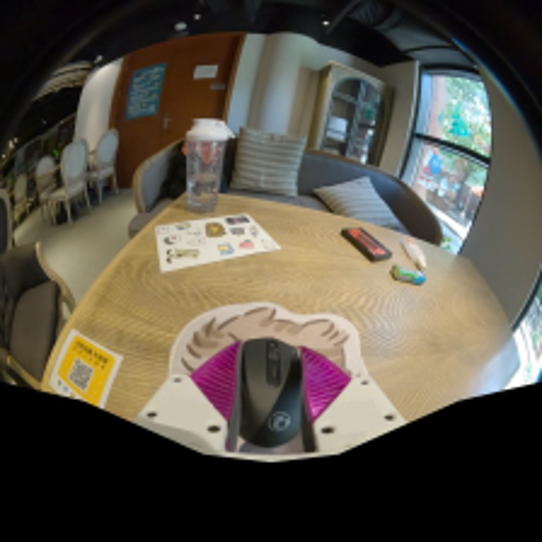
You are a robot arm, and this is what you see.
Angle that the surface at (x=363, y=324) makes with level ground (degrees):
0
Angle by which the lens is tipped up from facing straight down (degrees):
52
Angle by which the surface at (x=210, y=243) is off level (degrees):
1
